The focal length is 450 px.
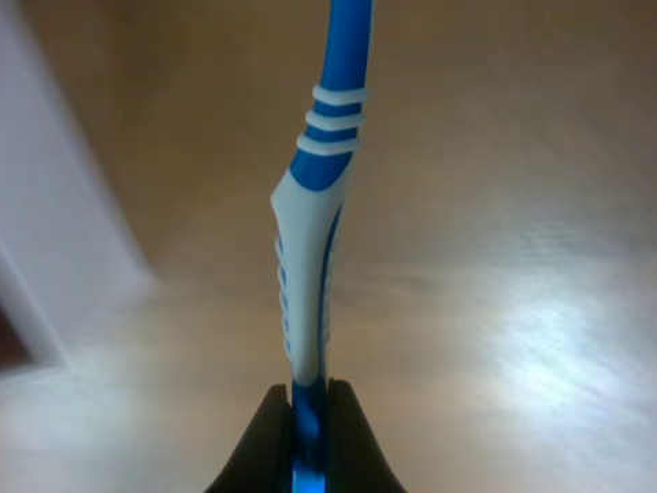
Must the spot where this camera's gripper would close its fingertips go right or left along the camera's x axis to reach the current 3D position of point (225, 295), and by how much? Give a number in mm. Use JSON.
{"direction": "left", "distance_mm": 56}

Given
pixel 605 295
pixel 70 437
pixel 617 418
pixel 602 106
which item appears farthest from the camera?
pixel 70 437

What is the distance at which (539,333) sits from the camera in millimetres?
262

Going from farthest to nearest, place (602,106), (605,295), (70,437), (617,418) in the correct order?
(70,437) → (617,418) → (605,295) → (602,106)

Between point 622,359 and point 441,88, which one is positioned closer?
point 441,88

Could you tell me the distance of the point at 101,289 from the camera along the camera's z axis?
0.273m

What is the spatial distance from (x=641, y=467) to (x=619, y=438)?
2.9 cm

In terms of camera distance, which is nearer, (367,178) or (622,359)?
(367,178)

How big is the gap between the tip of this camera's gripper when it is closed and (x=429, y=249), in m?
0.167

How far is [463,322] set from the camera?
0.263 meters

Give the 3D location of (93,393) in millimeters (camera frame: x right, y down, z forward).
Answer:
(-172, 108, 312)

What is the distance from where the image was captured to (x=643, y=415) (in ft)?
0.917

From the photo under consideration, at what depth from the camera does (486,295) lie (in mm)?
254

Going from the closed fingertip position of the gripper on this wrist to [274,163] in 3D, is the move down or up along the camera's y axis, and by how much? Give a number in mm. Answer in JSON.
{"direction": "up", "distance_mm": 78}

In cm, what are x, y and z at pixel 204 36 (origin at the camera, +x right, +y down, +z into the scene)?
(-6.0, -10.2, 21.0)

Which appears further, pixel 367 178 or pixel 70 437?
pixel 70 437

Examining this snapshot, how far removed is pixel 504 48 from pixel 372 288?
136 mm

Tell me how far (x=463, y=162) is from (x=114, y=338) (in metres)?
0.244

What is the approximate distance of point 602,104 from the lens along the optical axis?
8.30 inches

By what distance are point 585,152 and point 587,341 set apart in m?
0.110

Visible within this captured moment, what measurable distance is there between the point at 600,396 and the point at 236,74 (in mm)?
278

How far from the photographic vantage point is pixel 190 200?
0.245 metres

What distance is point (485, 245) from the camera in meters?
0.243

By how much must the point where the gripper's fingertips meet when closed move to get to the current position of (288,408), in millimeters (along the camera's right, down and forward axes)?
(-1, -4, -10)

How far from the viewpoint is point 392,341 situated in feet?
0.892

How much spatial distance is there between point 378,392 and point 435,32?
209 mm

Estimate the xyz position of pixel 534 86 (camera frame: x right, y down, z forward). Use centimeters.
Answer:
(9.4, -7.3, 21.0)
